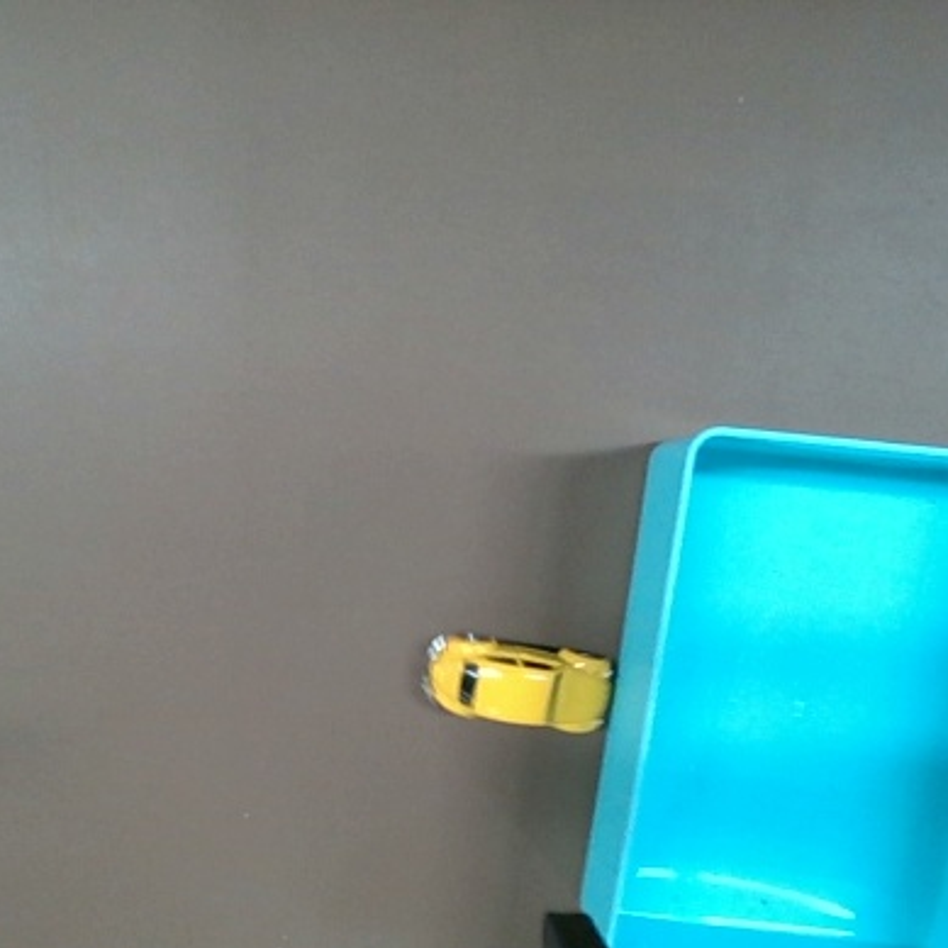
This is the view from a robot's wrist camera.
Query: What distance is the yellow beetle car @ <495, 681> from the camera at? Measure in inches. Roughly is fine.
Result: 21
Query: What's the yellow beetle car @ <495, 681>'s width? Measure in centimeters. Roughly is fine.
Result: 5
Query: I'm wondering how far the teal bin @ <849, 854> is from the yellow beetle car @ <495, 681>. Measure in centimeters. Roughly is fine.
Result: 26
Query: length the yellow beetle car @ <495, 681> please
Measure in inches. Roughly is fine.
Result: 4
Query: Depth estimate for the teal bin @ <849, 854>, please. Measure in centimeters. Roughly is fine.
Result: 59
